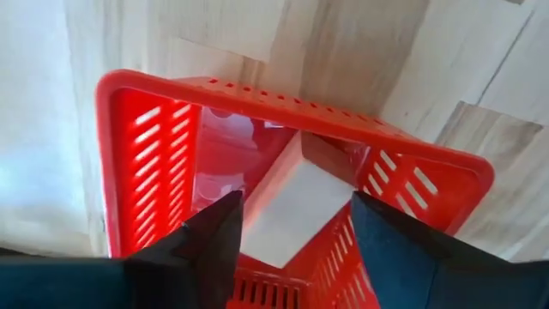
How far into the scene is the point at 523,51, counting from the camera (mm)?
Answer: 117
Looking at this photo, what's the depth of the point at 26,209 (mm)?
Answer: 177
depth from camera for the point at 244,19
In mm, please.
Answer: 117
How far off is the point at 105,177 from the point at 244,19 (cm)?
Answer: 8.2
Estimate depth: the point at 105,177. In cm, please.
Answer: 8.4
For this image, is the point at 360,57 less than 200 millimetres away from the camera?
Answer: yep
